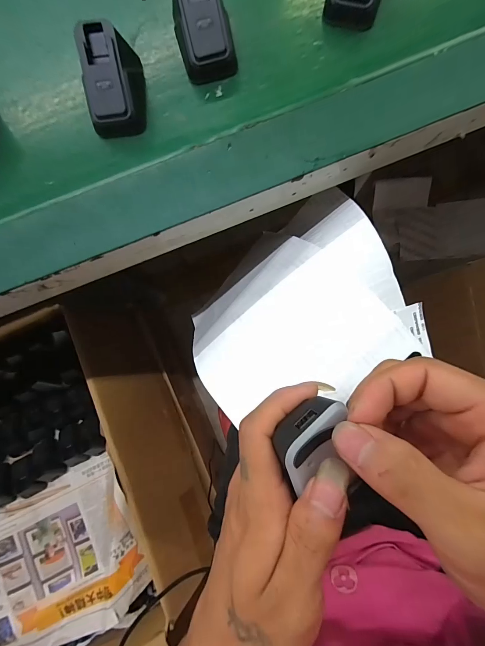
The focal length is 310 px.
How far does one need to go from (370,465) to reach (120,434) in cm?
58.1

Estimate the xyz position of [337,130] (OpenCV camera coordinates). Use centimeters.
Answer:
(7.6, -15.5, 24.9)

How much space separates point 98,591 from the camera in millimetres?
526

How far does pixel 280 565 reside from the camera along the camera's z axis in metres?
0.139

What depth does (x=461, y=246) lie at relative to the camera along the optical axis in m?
0.952

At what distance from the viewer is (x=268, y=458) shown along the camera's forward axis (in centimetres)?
15.1

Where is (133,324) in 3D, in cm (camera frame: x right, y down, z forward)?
(-24.7, 0.2, 70.3)

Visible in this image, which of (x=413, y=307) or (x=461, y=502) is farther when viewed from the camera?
(x=413, y=307)

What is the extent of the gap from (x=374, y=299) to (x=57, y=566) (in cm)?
67.5

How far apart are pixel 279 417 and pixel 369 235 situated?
0.643ft

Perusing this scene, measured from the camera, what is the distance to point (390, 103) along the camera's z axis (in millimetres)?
247

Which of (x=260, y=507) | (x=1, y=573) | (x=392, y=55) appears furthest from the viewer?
(x=1, y=573)

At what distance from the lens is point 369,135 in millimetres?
246

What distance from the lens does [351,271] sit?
0.280 m

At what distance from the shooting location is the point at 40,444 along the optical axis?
1.864 feet

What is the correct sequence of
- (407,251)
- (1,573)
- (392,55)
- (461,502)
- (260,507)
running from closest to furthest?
(461,502)
(260,507)
(392,55)
(1,573)
(407,251)

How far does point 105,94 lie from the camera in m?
0.238

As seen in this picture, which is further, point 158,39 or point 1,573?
point 1,573

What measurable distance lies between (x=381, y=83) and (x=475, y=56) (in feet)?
0.253

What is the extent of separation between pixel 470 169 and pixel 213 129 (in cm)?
98.7

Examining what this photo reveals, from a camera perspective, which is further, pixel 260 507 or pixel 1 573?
pixel 1 573

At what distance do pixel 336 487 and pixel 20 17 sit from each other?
47.27 inches

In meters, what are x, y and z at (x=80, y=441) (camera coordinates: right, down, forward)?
(-0.290, 0.212, 0.557)
